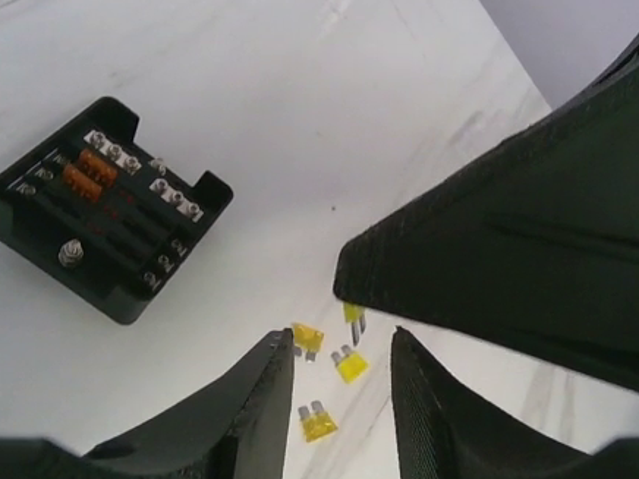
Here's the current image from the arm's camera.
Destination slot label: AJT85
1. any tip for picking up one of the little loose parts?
Grip it lightly by its plastic body so the metal prongs don't bend.
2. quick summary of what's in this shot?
A black fuse box and several small yellow two-pronged fuses sit on a pale surface, with dark gripper fingers at the bottom and a large dark tool coming in from the right.
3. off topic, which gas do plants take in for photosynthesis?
Carbon dioxide
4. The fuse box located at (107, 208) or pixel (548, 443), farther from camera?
the fuse box located at (107, 208)
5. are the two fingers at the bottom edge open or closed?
They're open, with a clear gap between the tips.
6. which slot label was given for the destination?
AJT85
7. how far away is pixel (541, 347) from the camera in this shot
10.3 cm
